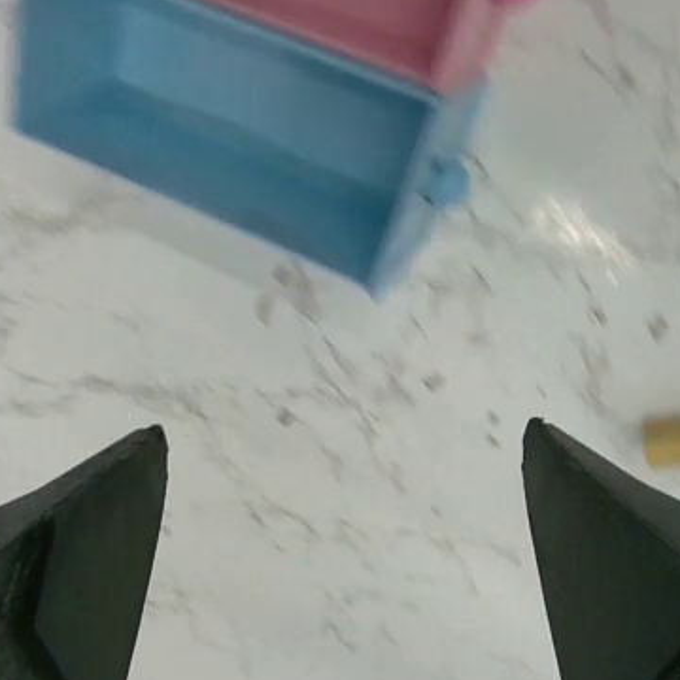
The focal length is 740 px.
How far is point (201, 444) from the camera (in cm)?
42.1
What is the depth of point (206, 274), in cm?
37.6
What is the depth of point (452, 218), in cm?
32.6
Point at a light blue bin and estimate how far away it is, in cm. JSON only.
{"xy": [295, 144], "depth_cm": 33.3}
